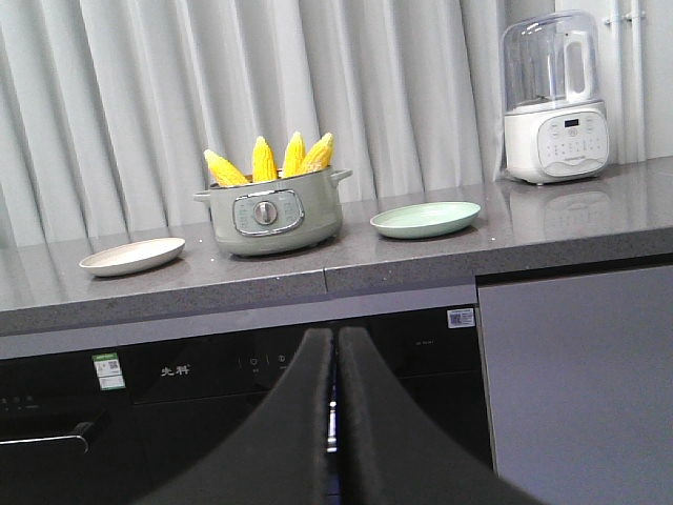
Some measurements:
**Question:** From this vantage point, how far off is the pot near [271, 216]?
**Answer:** The pot near [271, 216] lies at roughly 885 mm from the camera.

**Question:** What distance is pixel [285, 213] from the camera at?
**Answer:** Looking through the camera, pixel [285, 213] is about 893 mm away.

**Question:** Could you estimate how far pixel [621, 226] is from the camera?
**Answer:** From the viewpoint of this photo, pixel [621, 226] is 793 mm away.

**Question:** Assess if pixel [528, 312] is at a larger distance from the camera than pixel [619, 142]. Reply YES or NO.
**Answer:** NO

